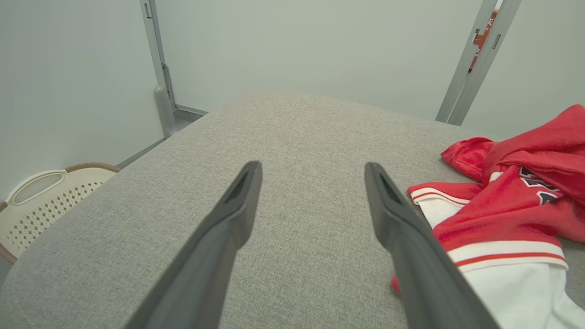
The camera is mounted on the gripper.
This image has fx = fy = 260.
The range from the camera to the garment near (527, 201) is 19.8 centimetres.
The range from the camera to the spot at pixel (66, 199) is 59.8 centimetres.
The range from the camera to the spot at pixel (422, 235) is 7.0 centimetres.
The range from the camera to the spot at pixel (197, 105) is 103.5 centimetres.
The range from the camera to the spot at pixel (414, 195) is 26.4 centimetres.
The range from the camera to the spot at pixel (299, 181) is 28.8 centimetres.
